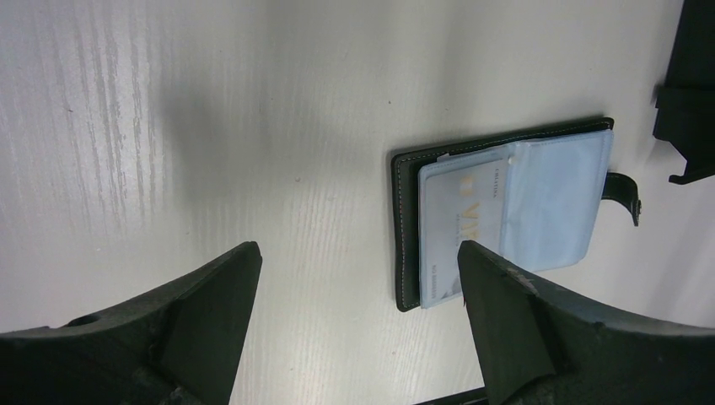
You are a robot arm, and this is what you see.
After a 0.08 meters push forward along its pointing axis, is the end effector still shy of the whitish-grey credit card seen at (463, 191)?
No
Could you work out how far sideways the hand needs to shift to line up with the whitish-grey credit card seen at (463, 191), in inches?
Right: 2.3 inches
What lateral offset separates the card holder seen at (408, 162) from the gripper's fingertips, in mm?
Right: 26 millimeters
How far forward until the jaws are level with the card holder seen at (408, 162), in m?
0.059 meters
